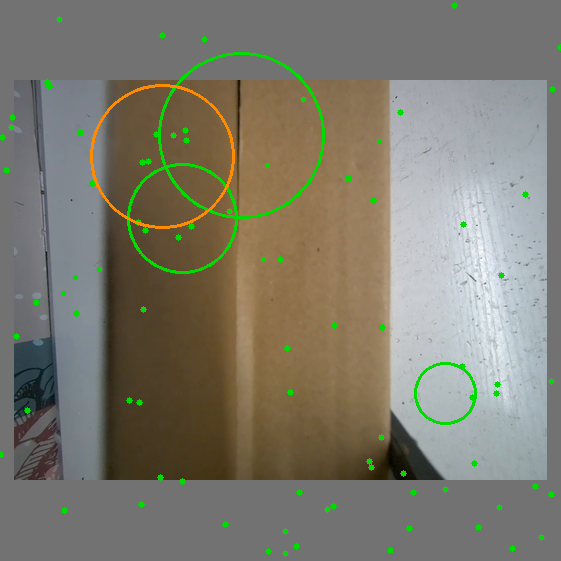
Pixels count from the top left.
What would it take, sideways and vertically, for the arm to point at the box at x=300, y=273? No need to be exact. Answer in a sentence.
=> For a straight-on approach to the box at x=300, y=273, shift the end effector 0 inches to the left and 2 inches up.
